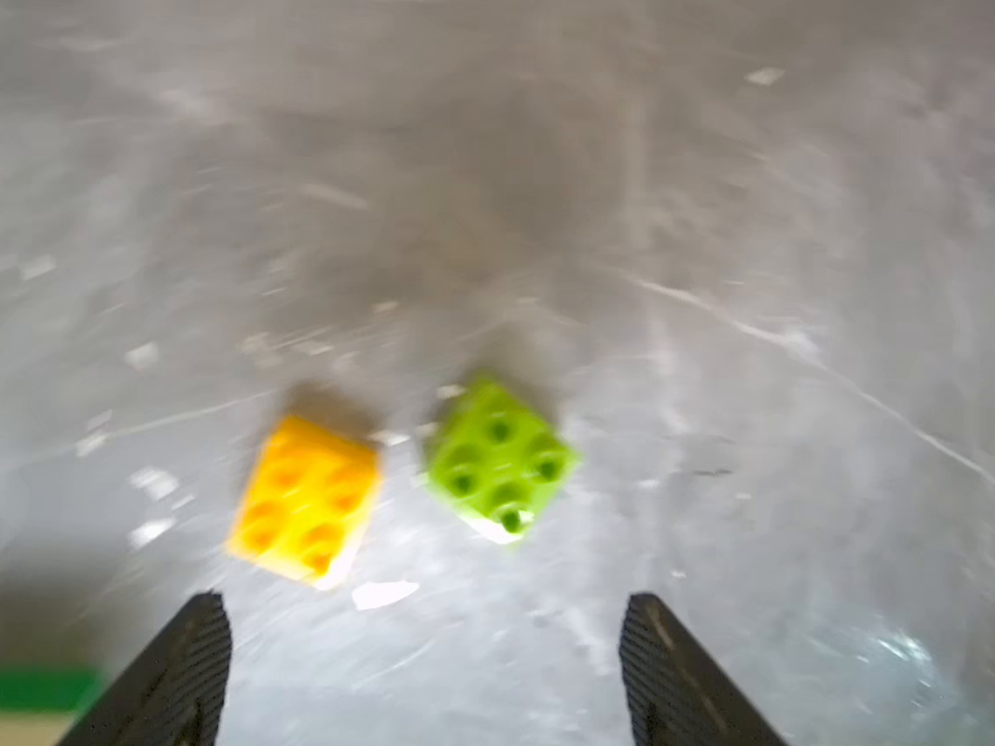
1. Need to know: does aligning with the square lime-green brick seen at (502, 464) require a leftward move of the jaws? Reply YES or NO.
NO
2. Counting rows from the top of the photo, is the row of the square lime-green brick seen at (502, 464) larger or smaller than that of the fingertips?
smaller
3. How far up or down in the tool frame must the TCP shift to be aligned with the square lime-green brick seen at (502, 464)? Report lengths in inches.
1.0 in down
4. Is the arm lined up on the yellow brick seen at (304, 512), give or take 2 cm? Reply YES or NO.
NO
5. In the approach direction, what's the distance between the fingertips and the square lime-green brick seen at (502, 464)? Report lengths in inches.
2.5 in
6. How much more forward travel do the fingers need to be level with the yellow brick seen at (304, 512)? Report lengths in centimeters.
5.4 cm
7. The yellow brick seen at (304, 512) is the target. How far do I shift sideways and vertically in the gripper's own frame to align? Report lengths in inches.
1.2 in left, then 1.3 in down
